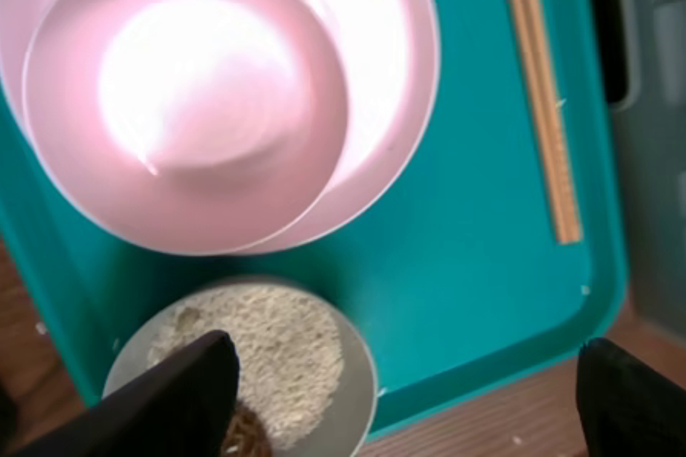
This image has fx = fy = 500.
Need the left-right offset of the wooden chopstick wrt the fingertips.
95 mm to the right

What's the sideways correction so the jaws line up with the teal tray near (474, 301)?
39 mm to the right

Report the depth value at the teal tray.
299 mm

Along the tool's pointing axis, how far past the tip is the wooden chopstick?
190 mm

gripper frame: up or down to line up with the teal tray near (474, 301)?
down

